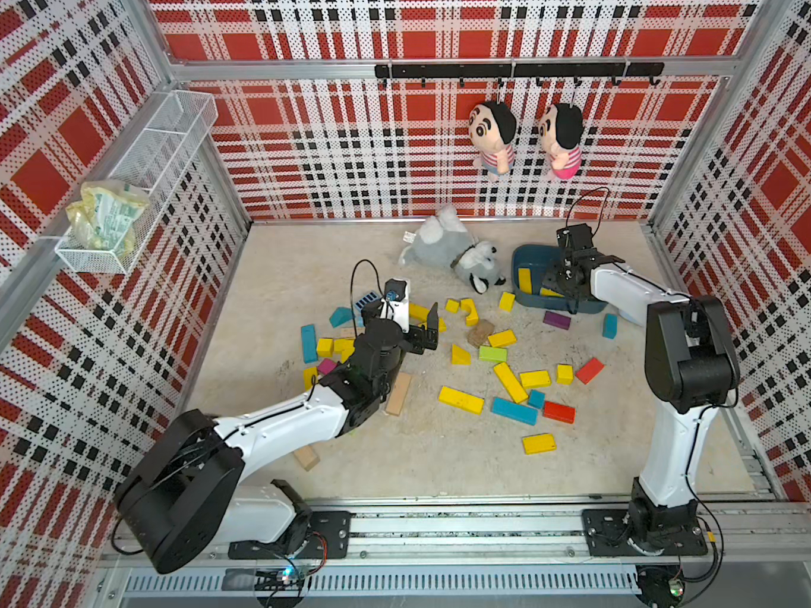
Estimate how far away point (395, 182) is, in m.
1.20
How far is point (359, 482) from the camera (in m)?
0.81
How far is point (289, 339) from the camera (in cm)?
98.8
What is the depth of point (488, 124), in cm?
93.1
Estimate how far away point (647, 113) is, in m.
1.02
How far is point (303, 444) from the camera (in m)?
0.55
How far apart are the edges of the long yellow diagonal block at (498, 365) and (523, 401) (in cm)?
9.1
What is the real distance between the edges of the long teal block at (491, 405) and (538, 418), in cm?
9.7
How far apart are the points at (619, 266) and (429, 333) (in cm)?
34.0
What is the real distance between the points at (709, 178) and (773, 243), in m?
0.26
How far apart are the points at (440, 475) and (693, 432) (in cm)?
44.4
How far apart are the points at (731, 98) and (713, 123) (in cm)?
6.6
